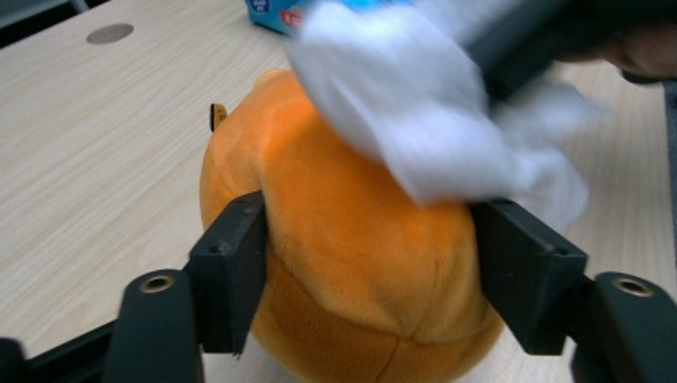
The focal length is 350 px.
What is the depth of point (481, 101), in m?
0.076
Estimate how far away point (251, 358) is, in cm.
15.4
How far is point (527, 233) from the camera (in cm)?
6.8
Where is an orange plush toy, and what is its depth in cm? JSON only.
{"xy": [377, 315], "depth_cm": 7.3}
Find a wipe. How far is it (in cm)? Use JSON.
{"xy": [388, 74], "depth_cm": 6.9}
